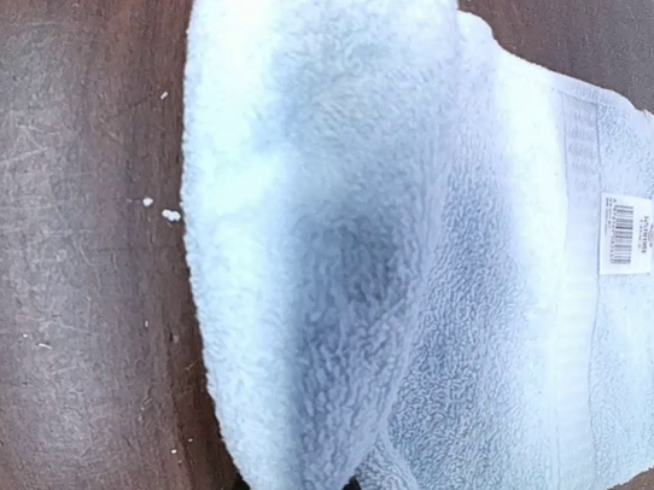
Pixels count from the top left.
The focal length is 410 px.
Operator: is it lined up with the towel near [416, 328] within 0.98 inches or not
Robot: no
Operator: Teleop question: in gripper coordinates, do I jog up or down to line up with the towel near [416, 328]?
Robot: up
